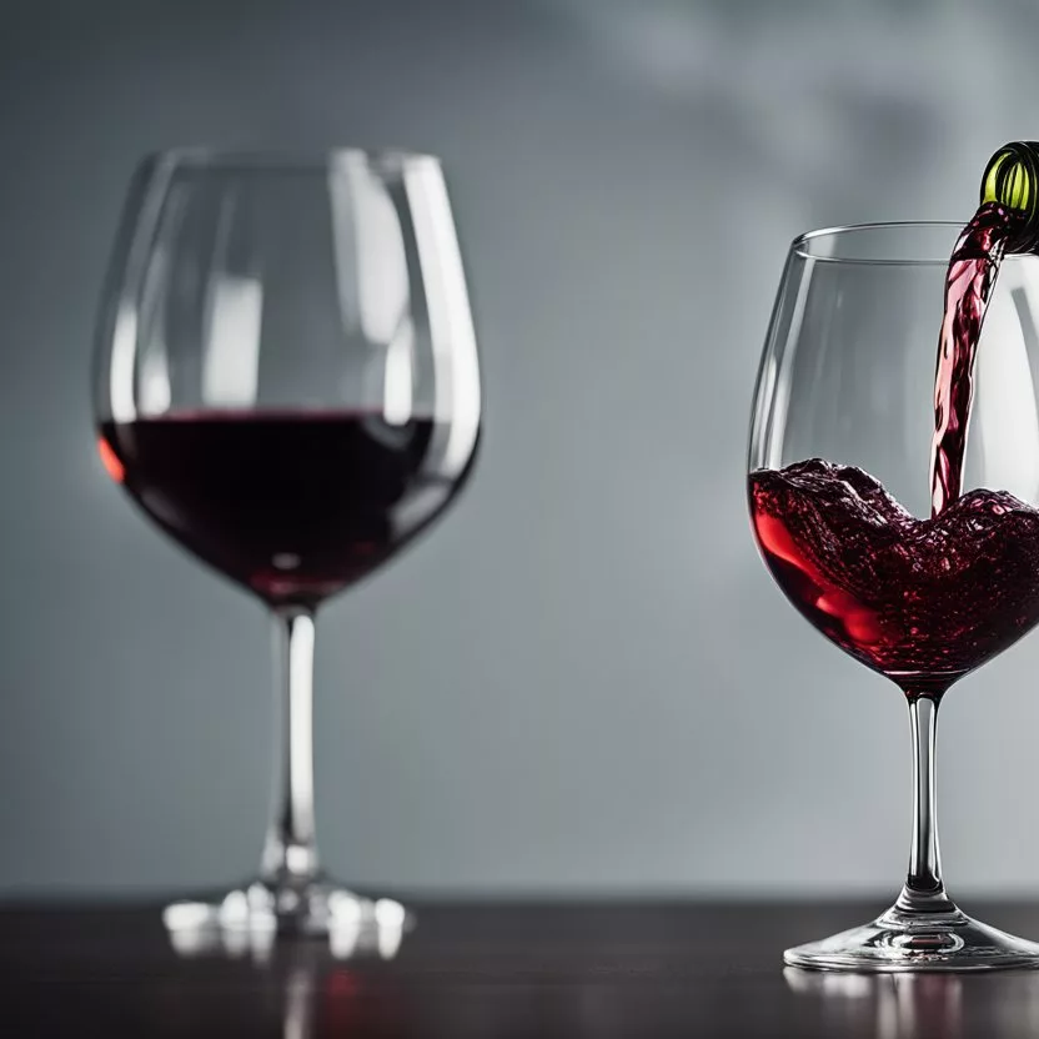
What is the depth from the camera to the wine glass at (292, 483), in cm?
112.4
